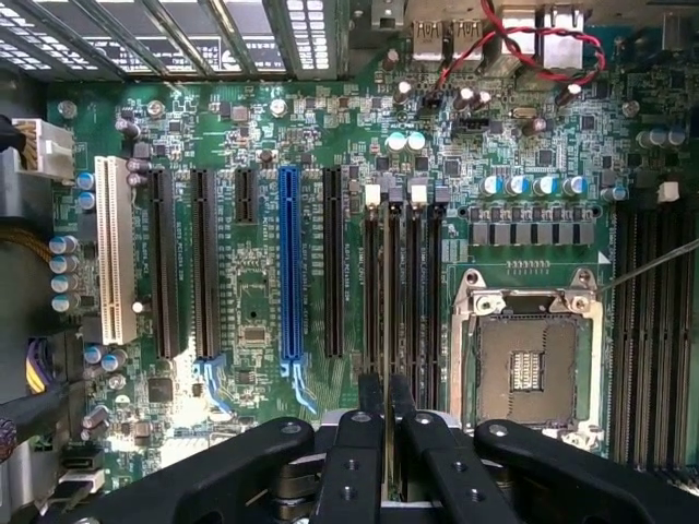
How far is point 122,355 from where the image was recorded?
21.2cm

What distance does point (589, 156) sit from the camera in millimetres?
211

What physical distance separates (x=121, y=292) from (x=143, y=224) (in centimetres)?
3.5

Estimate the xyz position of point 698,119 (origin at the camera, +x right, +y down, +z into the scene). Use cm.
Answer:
(17.4, -7.3, 21.2)

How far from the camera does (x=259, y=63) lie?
19.2 centimetres

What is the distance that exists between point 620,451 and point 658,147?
0.155m

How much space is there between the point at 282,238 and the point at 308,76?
3.06 inches

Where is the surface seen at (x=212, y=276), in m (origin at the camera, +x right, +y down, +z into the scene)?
(-0.065, 0.005, 0.206)

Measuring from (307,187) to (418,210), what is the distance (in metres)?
0.055

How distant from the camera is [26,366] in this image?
0.181 m

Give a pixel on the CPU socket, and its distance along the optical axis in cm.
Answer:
(530,366), 21.6 cm

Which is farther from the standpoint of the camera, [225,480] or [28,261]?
[28,261]

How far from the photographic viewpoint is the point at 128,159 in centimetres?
19.6

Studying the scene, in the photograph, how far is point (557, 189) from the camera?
0.212m

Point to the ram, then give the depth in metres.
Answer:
[388, 296], 0.211 metres

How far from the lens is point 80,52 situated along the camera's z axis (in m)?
0.177

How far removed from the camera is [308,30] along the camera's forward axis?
0.157 metres
